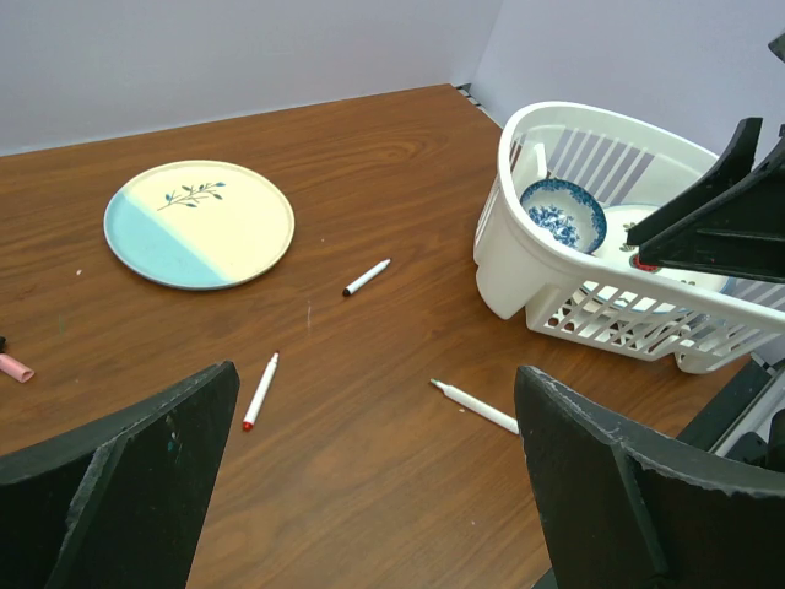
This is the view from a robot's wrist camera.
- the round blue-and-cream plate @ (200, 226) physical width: 21 centimetres.
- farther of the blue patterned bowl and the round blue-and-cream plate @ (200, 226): The blue patterned bowl.
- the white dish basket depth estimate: 71 centimetres.
